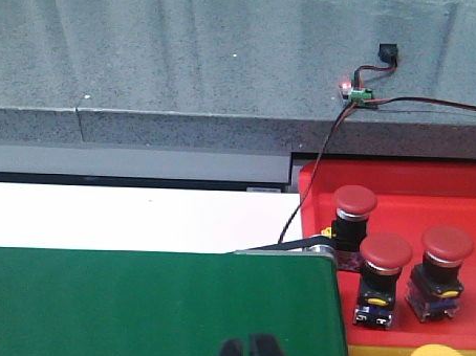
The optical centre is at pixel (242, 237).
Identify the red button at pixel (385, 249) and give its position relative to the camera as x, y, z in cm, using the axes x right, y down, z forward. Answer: (10.6, 0.9, 38.5)
